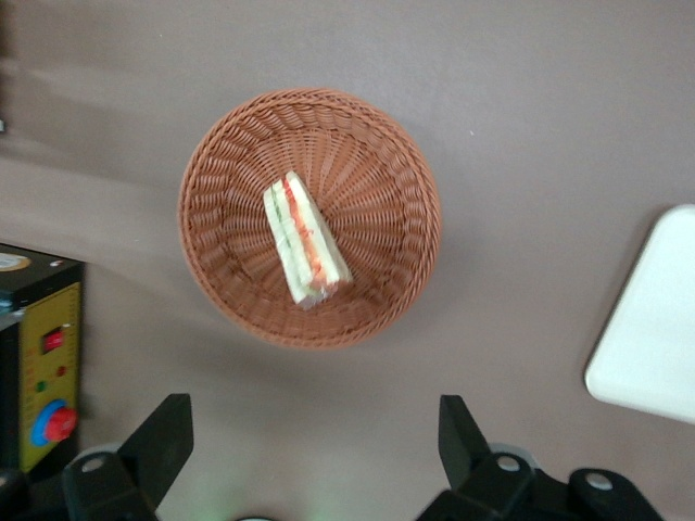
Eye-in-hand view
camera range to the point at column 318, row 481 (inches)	24.9
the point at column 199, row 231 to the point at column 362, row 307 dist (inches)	8.4
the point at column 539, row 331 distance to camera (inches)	21.6
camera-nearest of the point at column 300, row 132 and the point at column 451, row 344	point at column 300, row 132
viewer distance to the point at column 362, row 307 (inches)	20.5
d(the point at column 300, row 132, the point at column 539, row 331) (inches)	15.4
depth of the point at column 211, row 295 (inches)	19.7
